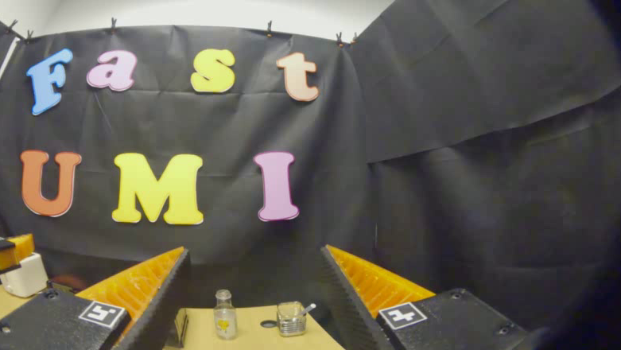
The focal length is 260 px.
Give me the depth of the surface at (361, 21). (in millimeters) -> 1675 mm
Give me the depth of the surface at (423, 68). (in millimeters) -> 726 mm
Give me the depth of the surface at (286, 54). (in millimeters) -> 1043 mm
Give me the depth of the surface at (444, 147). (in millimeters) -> 681 mm
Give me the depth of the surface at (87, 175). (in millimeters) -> 667 mm
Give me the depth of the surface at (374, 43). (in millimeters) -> 954 mm
